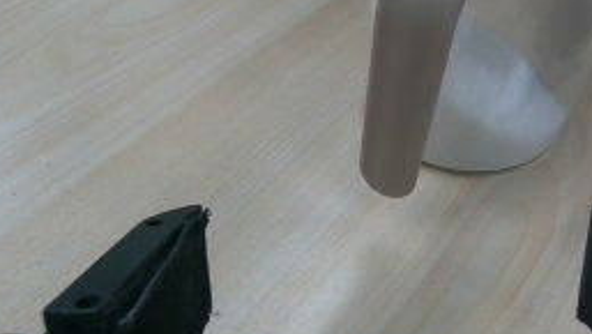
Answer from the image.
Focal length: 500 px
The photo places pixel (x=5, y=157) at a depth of 19.4cm.
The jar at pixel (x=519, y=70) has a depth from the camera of 14.4cm.
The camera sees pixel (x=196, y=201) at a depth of 17.7cm.
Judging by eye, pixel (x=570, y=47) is 14.0cm from the camera.
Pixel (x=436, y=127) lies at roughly 16.5cm from the camera.
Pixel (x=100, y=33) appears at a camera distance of 24.0cm.
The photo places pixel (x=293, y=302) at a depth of 15.1cm.
